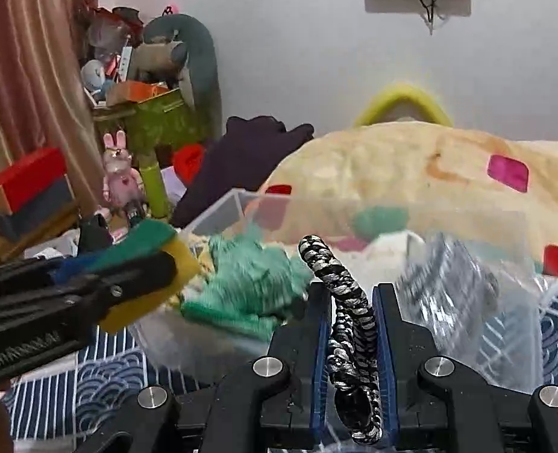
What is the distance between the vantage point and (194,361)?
23.2cm

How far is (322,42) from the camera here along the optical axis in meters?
1.424

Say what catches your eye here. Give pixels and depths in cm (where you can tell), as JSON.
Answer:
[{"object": "green cloth", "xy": [243, 282], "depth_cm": 21.4}, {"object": "black-and-white braided band", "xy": [352, 337]}, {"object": "box", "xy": [219, 216], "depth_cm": 32.7}]

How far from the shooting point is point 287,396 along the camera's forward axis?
0.247 ft

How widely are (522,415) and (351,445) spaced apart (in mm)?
157

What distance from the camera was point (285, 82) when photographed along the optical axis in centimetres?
160.3

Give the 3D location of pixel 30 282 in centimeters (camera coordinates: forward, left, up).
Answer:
(17.1, 13.9, -3.2)

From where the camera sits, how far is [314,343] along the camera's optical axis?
0.298 ft

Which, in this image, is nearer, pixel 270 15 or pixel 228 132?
pixel 228 132

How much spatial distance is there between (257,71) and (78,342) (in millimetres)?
1696

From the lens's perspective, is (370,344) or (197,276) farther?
(197,276)

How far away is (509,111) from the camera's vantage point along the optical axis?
1.201 meters

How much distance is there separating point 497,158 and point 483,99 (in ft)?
2.591

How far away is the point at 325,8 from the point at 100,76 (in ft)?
3.889

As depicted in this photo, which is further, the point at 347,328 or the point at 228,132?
the point at 228,132

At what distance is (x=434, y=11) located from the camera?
3.752 feet

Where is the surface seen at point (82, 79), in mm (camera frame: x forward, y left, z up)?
(1658, 1065, 735)

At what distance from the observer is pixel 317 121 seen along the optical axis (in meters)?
1.634
